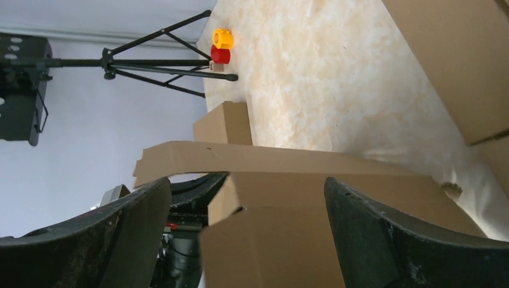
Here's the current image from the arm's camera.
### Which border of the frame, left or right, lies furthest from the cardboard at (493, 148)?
left

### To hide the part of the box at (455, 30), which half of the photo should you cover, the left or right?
right

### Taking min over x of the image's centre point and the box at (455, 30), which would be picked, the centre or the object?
the centre

